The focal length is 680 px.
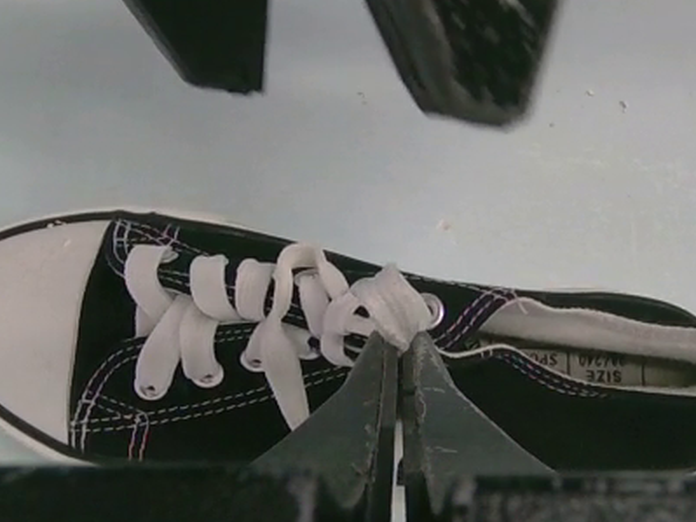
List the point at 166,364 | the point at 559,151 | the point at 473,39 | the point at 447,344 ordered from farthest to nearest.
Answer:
the point at 559,151 > the point at 166,364 > the point at 447,344 > the point at 473,39

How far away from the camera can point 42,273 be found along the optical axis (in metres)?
0.215

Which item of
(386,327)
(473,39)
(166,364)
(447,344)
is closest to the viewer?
(473,39)

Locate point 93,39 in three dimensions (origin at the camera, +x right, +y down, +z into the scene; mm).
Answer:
(-101, -88, 282)

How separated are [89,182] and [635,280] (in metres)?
0.207

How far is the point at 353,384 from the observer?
4.43 inches

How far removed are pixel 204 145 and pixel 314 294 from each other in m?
0.110

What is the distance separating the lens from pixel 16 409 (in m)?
0.216

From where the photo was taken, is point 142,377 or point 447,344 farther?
point 142,377

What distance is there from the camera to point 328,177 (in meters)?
0.259

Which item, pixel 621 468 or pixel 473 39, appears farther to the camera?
pixel 621 468

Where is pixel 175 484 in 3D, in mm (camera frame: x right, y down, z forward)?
(-9, 11, 35)

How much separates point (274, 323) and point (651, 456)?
11.6cm

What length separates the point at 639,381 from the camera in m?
0.184

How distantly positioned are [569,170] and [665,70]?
0.056 metres

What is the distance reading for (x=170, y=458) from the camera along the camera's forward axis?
0.213 meters

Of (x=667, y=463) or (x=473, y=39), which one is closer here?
(x=473, y=39)

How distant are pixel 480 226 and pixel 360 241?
0.045 metres

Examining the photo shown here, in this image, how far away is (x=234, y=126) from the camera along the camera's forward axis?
267mm

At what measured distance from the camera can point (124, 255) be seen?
0.211 metres

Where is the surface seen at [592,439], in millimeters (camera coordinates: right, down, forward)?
(71, 52, 192)

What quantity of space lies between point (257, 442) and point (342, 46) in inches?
6.05

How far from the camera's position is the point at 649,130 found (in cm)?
24.9
